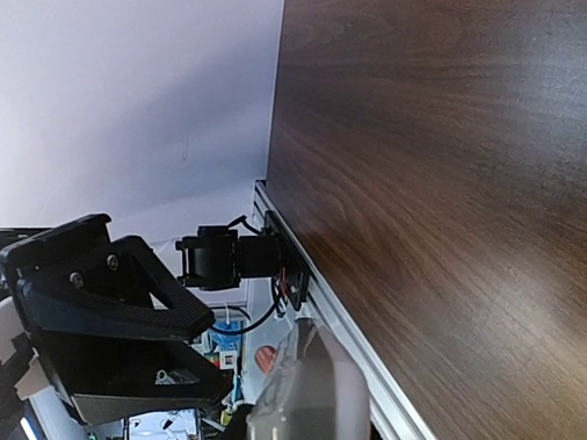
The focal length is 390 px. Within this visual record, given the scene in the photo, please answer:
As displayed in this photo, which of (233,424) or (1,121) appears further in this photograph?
(1,121)

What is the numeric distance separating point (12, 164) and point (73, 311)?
65.2 centimetres

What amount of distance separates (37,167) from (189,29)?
1.222 ft

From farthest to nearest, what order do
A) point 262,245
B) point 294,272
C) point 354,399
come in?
point 262,245 → point 294,272 → point 354,399

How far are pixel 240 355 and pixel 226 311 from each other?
7.52 inches

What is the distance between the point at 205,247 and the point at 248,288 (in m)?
0.332

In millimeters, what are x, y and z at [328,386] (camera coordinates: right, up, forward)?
(6, -28, 62)

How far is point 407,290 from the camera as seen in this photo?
289 millimetres

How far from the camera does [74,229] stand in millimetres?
176

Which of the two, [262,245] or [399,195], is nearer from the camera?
[399,195]

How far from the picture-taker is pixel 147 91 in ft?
2.022

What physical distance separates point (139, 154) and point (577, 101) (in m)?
0.660

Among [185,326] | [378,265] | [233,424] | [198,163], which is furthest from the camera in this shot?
[198,163]

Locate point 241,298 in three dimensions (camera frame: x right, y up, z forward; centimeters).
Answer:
(-11.3, -17.2, 84.5)

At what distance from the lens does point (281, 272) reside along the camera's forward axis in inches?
21.85

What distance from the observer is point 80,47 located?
55.1 cm

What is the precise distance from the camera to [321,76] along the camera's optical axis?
0.441 meters

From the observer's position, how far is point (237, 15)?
59.7cm

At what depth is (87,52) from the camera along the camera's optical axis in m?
0.558

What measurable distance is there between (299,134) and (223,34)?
24.9cm

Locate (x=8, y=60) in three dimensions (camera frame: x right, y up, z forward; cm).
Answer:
(-49.4, 27.2, 51.9)

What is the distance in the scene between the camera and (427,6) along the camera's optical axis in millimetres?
245

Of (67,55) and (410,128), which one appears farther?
(67,55)
